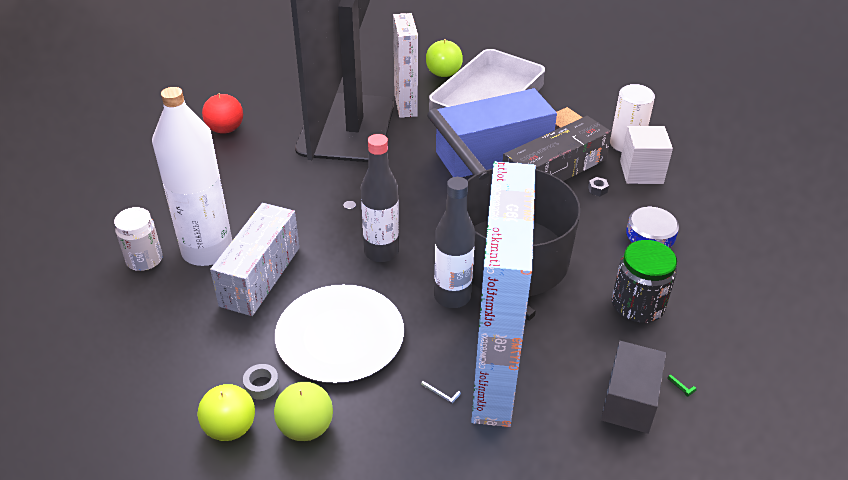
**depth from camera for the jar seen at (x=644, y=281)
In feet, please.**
4.1 feet

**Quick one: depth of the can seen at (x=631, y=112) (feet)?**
5.2 feet

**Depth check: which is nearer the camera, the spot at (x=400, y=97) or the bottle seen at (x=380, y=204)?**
the bottle seen at (x=380, y=204)

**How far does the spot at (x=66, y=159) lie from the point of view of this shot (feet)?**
5.3 feet

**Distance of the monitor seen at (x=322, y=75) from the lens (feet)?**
4.6 feet

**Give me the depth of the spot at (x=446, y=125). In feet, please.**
4.8 feet

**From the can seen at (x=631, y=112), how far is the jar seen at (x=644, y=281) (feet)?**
1.5 feet

